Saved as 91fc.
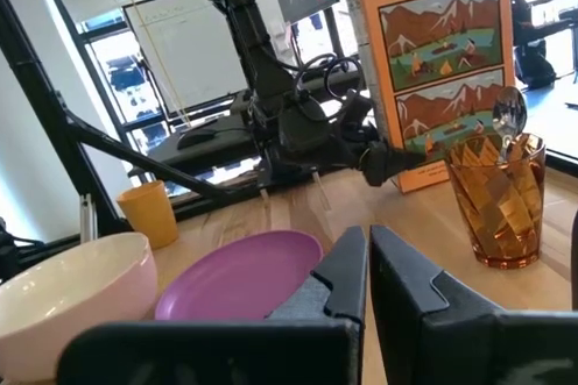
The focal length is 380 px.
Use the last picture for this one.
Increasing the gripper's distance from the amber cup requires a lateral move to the left.
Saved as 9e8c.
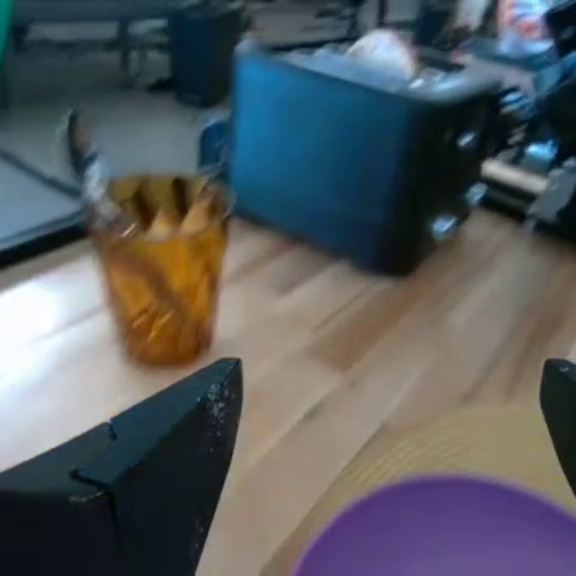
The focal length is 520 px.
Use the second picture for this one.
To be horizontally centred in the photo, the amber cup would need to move right.
